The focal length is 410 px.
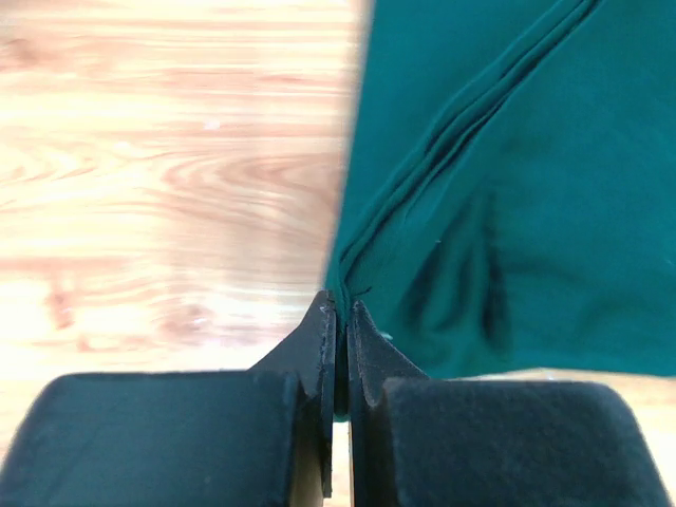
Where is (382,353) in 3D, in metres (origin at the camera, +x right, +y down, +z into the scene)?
(0.009, 0.022, 0.093)

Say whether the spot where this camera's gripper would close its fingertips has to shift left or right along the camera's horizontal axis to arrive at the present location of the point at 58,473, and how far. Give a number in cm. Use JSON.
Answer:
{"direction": "left", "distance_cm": 2.0}

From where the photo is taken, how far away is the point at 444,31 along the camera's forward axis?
0.271m

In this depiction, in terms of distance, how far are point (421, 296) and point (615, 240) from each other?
0.129 metres

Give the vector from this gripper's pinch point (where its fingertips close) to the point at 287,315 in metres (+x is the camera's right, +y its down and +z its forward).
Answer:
(-0.037, 0.020, 0.129)

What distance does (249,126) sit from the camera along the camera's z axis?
0.286 meters

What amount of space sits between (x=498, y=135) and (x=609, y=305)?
5.14 inches

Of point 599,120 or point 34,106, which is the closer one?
point 599,120

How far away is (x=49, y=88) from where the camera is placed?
28.7 centimetres

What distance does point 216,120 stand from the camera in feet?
0.938

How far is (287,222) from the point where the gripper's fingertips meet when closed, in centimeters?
14.4

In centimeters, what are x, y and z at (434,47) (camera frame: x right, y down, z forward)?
(6.0, -13.9, 27.2)

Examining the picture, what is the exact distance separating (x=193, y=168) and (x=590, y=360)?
294 millimetres

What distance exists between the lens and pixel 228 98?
0.287 metres

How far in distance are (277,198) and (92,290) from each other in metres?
0.141

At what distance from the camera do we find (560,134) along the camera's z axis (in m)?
0.263

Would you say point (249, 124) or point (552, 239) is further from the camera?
point (249, 124)

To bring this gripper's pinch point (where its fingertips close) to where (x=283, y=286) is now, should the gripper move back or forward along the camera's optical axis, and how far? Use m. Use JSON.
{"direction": "forward", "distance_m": 0.130}

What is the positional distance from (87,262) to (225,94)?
0.150 m

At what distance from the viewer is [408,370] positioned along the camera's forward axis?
84mm

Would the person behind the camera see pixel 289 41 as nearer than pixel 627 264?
No

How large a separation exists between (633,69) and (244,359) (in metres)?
0.314

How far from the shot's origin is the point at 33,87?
0.287m

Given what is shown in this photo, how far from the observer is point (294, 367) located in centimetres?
8.4

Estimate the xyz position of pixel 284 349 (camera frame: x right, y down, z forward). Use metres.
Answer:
(-0.014, 0.021, 0.095)
